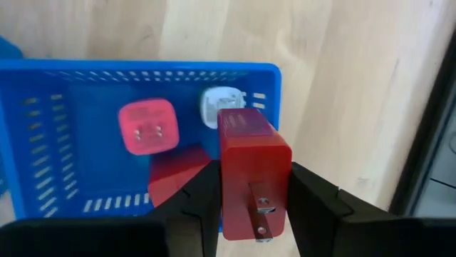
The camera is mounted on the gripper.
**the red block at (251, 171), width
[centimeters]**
About 3 centimeters.

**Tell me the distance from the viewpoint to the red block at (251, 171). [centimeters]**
About 9 centimeters.

